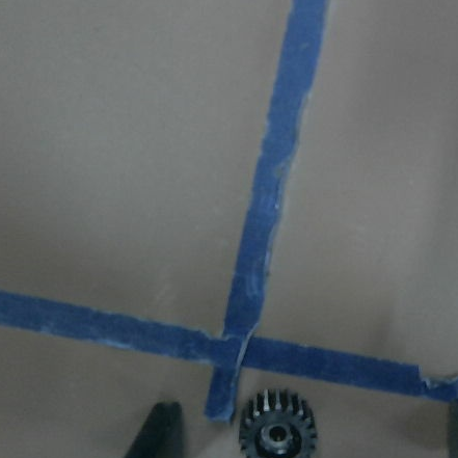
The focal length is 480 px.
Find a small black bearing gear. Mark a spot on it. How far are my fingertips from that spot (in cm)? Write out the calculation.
Where the fingertips would meet: pixel (313, 414), depth: about 16.0 cm
Small black bearing gear: pixel (276, 432), depth: about 13.8 cm
Ahead = object depth - fingertip depth = 13.8 - 16.0 = -2.2 cm
Right of the fingertips: about -1.2 cm
Down from the fingertips: about -0.3 cm
Straight-line distance = sqrt(ahead^2 + right^2 + down^2) = sqrt((-2.2)^2 + (-1.2)^2 + (-0.3)^2) = 2.5 cm
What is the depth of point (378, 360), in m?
0.141
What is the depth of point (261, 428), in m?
0.136
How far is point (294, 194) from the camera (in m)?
0.132
